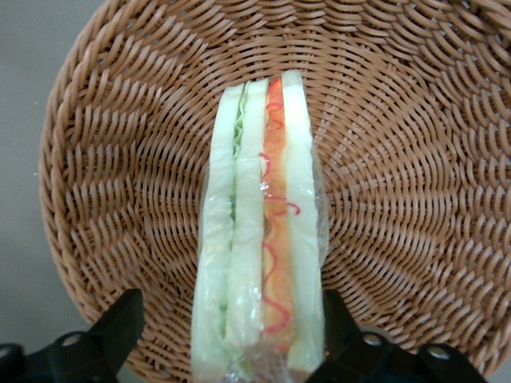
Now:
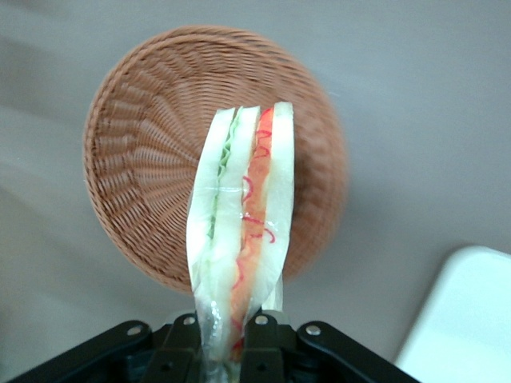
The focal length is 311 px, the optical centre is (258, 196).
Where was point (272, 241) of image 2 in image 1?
moved
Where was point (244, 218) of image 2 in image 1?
moved
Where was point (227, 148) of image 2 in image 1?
moved
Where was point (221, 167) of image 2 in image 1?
moved
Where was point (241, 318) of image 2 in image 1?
moved
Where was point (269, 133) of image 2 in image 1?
moved
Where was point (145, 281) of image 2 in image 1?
hidden
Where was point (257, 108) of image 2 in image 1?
moved
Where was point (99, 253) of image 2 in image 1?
[42, 299]
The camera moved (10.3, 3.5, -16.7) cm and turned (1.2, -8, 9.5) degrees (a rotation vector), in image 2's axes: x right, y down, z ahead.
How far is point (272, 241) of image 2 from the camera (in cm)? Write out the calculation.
In image 1: it moved, so can't triangulate
Depth by eye ≈ 13.6 cm
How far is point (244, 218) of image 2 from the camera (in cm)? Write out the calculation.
In image 1: it moved, so can't triangulate
Depth by eye ≈ 14.1 cm
